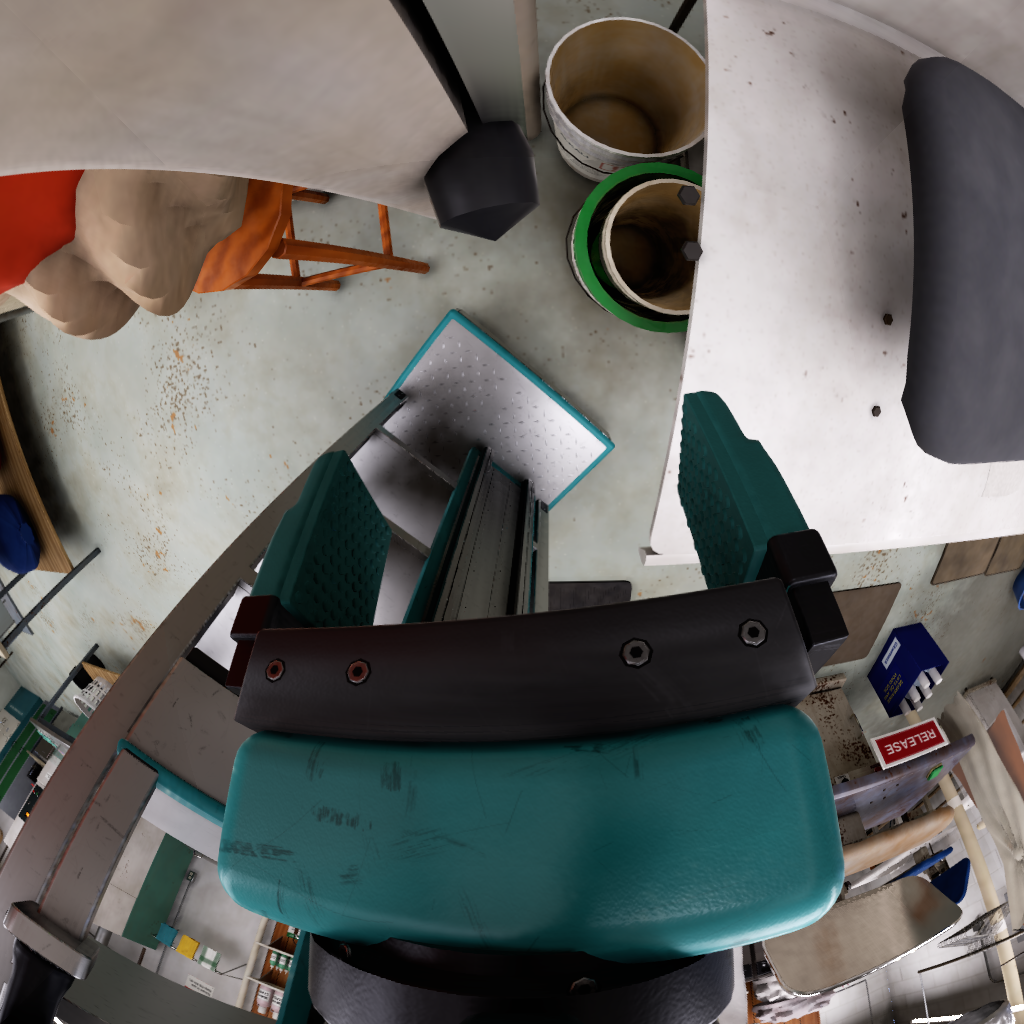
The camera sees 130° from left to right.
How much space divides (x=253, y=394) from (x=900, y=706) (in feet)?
10.210

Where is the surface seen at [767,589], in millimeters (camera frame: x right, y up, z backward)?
(39, -12, -61)

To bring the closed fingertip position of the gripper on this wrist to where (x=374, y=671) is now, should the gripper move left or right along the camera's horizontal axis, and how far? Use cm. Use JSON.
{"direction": "left", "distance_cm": 2.4}

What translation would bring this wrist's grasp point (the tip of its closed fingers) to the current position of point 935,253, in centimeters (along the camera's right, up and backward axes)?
(31.5, 18.1, -5.9)

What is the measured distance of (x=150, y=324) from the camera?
116.9cm

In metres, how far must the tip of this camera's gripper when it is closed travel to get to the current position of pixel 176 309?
0.434

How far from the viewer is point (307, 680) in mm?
67

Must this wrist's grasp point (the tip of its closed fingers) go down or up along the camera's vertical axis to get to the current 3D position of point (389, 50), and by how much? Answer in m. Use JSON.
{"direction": "up", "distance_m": 0.064}

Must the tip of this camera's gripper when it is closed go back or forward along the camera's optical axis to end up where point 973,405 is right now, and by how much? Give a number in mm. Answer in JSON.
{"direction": "forward", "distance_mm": 92}

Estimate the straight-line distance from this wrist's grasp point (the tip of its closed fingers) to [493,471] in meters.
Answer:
1.038

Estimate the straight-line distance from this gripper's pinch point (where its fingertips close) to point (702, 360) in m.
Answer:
0.400

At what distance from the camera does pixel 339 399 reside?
51.02 inches

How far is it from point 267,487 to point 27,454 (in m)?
1.893

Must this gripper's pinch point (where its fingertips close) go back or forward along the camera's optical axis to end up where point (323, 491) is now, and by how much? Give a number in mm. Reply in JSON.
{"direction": "back", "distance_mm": 18}

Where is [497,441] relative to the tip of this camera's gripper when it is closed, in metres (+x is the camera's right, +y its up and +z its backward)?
(-0.040, 0.174, -1.054)

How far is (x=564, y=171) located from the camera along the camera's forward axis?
0.935 metres

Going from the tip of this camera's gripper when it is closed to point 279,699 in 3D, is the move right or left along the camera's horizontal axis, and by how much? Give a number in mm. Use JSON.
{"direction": "left", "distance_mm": 42}

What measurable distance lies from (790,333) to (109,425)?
2273mm

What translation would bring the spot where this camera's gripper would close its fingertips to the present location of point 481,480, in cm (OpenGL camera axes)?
(-7.0, 5.8, -87.3)

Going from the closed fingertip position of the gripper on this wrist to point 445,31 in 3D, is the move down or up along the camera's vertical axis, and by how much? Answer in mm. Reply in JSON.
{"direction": "up", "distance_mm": 72}
